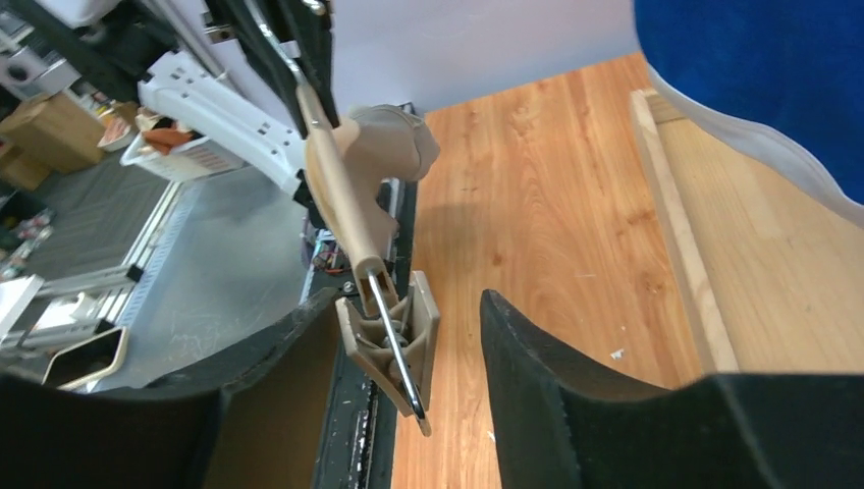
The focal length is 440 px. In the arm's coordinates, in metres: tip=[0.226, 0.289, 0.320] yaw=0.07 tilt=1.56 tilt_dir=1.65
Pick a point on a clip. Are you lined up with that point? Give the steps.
Clip: at (424, 316)
Going straight down, the gripper lands at: (410, 299)
Offset right in the image ≈ 0.009 m
Offset up in the image ≈ -0.015 m
Image right, in the arm's axes = (cos(yaw), sin(yaw)) = (cos(0.07), sin(0.07)) = (0.998, 0.070)
Image up, in the arm's axes = (-sin(yaw), cos(yaw)) = (-0.070, 0.998)
Move = offset right × image right + offset up × image up = 0.009 × (0.998, 0.070) + (-0.015) × (-0.070, 0.998) = (0.010, -0.014) m
Goal = tip + move = (0.226, 0.289) + (0.010, -0.014) = (0.236, 0.275) m
Distance to move = √(0.010² + (-0.014)²) = 0.017 m
Lined up (within 0.02 m)? 0.017 < 0.02, so yes
